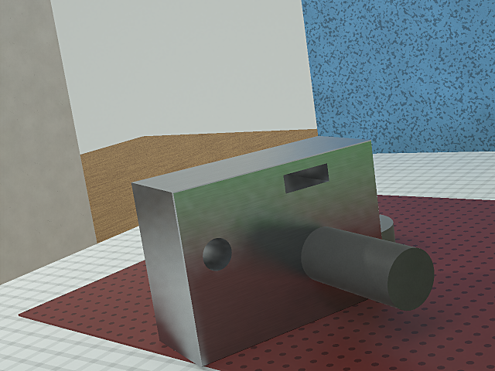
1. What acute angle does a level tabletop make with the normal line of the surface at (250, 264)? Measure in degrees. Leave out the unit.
0
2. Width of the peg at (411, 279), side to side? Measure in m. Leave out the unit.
0.030
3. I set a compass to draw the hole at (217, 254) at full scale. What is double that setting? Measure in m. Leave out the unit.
0.017
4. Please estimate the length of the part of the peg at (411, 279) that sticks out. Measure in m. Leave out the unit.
0.067
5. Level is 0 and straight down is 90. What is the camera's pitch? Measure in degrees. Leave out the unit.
12
